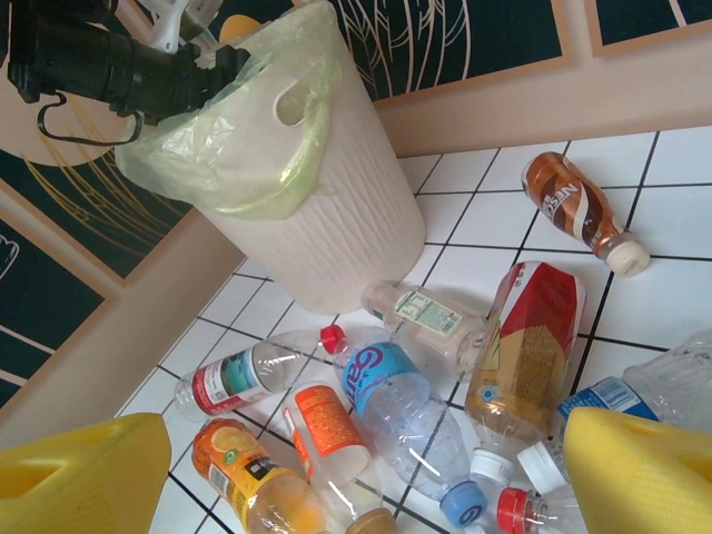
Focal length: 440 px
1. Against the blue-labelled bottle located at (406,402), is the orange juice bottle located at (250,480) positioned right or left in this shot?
left
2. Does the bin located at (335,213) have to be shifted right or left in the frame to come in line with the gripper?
right
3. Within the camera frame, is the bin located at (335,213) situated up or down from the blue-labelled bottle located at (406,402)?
up
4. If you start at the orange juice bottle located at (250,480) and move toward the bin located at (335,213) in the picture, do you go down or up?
up
